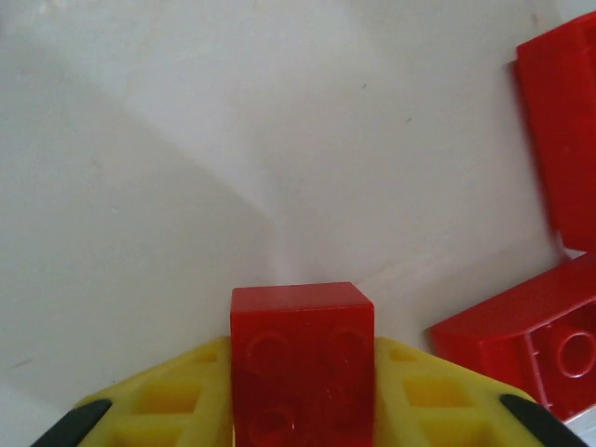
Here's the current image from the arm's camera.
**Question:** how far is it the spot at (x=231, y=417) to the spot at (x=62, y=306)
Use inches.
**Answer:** 2.2 inches

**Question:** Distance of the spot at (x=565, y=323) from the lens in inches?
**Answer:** 4.0 inches

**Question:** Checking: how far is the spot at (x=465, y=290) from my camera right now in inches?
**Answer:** 4.5 inches

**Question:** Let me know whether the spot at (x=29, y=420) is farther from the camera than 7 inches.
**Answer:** no

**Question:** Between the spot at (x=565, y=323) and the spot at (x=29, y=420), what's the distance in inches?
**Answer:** 5.7 inches

